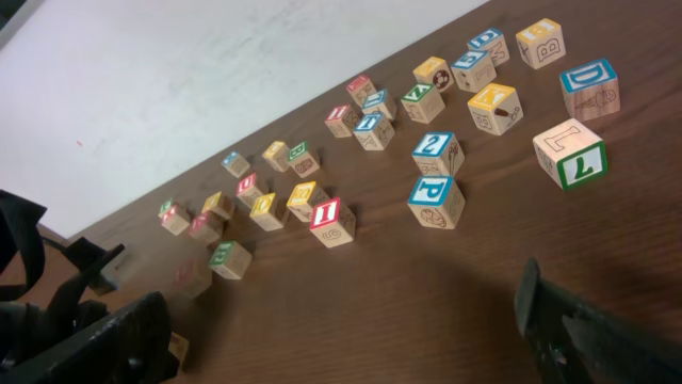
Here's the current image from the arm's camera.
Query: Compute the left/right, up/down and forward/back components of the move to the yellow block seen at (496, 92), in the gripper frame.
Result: right 13.7 centimetres, up 2.4 centimetres and forward 24.0 centimetres
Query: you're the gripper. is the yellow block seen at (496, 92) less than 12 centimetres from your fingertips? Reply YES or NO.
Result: NO
